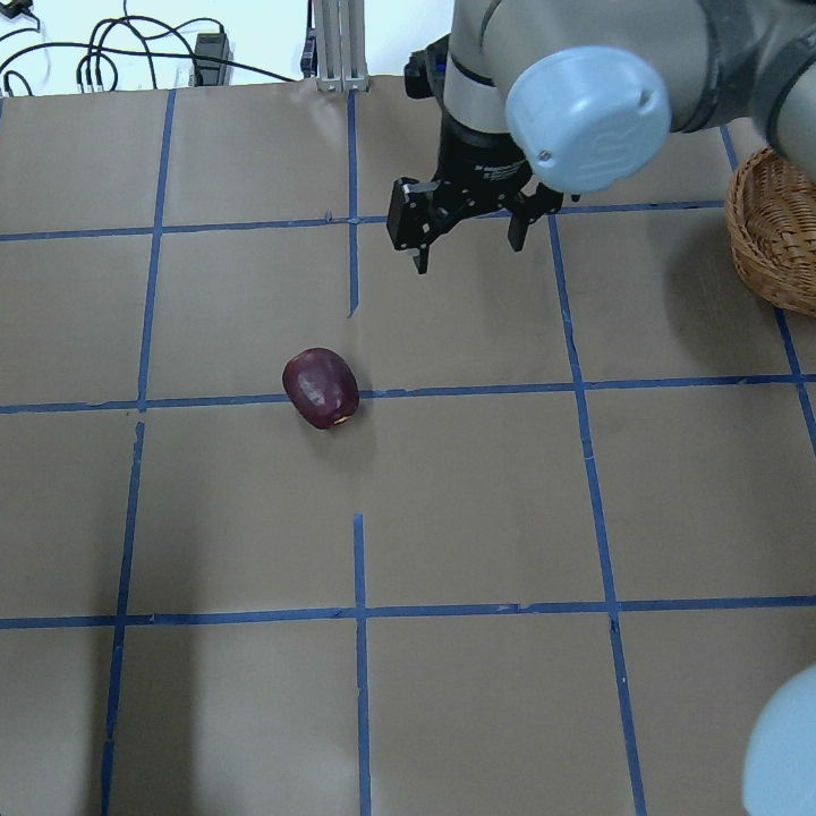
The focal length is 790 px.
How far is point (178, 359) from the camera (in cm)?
91.3
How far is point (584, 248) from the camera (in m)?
0.946
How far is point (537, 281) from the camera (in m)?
0.934
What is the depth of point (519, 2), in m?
0.439
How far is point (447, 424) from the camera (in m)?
0.865
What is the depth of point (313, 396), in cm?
81.6
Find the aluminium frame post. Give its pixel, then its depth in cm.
(339, 25), 97.3 cm
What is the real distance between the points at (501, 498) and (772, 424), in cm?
30.0
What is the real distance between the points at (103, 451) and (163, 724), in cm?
29.5
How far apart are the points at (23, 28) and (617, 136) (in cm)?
117.7
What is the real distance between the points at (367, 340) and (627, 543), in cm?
35.3
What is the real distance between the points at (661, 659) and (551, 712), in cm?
11.7
